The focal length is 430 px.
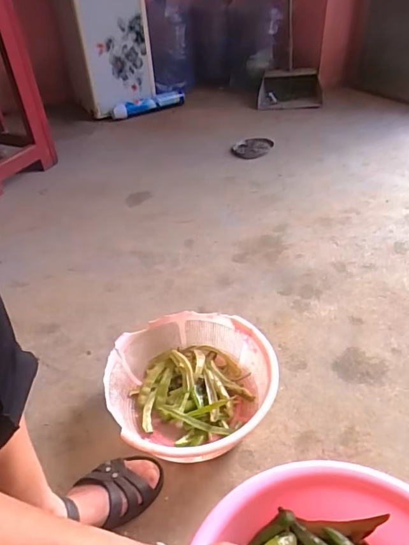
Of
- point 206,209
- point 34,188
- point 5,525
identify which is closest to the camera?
point 5,525

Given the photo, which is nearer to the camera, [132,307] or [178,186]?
[132,307]

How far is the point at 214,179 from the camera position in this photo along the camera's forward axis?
4.671ft

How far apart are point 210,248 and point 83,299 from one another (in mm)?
344

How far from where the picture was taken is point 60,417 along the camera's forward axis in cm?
78.3

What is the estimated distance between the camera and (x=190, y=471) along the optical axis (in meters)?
0.684

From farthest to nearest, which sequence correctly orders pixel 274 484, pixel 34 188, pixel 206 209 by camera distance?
pixel 34 188
pixel 206 209
pixel 274 484

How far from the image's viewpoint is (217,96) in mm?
2045

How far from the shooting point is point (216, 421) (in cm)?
72.5

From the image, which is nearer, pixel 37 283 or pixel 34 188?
pixel 37 283

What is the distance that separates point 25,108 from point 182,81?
0.925 m

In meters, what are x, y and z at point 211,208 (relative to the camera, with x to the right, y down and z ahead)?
(0.020, -0.192, 1.298)

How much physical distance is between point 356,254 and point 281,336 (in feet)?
1.106

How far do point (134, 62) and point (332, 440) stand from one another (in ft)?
5.583

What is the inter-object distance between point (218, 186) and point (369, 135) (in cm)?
67.6

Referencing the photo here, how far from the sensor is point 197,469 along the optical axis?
686 mm

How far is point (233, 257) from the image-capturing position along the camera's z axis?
1.099m

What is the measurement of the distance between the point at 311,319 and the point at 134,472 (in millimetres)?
474

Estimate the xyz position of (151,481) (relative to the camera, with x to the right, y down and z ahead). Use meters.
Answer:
(-0.081, 0.317, 0.656)

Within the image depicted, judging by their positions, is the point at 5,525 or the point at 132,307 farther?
the point at 132,307

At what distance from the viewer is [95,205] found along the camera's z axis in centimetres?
135.6

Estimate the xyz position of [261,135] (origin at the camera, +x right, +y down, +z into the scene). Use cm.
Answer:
(21.2, -50.9, 161.4)

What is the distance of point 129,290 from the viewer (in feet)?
3.378
